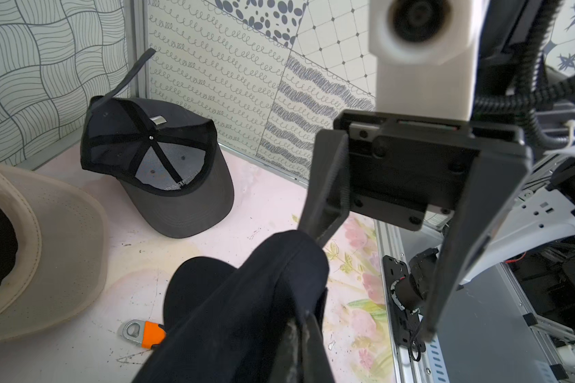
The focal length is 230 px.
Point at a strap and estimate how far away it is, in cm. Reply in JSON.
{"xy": [149, 52], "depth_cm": 35.9}
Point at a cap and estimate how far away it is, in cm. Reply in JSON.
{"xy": [147, 142], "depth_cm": 47.9}
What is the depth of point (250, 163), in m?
0.619
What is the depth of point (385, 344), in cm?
45.4
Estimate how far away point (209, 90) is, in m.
0.610
